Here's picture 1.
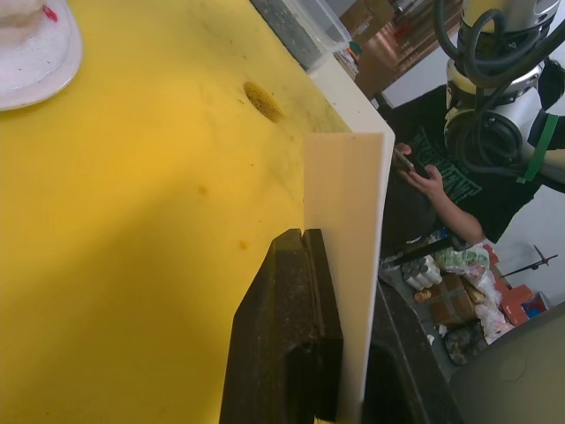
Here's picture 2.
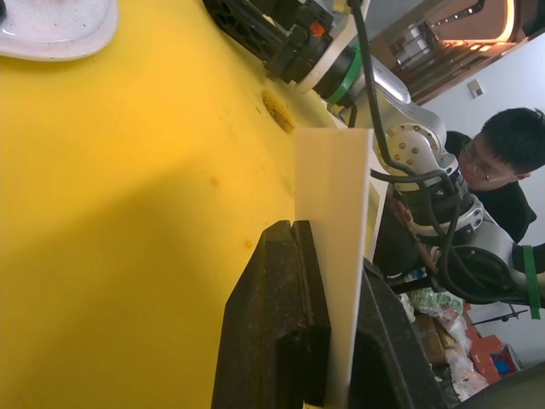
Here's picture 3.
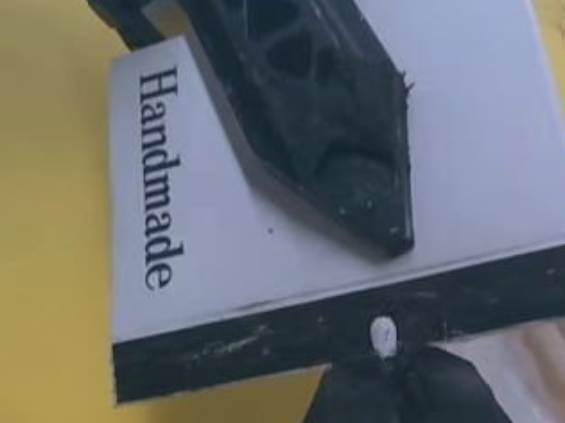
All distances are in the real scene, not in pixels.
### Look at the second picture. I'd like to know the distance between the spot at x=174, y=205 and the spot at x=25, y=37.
7.5 centimeters

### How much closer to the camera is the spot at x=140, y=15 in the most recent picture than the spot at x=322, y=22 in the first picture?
30.9 centimeters

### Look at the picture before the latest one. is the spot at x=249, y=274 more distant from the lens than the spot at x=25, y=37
no

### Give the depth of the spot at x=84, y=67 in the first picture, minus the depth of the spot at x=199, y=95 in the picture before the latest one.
-2.9 centimeters

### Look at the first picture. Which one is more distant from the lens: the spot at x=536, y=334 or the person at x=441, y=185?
the person at x=441, y=185

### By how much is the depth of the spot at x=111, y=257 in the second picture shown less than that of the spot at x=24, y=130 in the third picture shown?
15.2 centimeters

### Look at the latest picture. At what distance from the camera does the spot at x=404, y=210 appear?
11.0 centimeters

